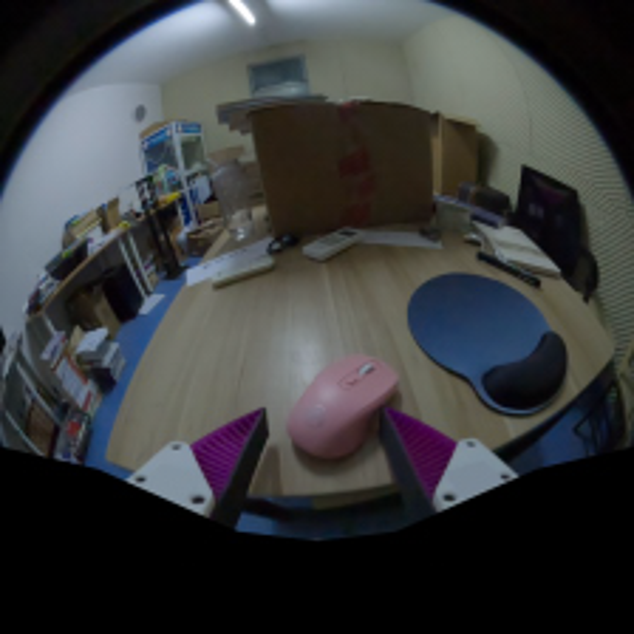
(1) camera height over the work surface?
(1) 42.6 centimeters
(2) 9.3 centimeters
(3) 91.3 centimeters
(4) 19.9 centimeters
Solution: 4
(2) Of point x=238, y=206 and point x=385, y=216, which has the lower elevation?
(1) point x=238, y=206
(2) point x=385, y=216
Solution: 2
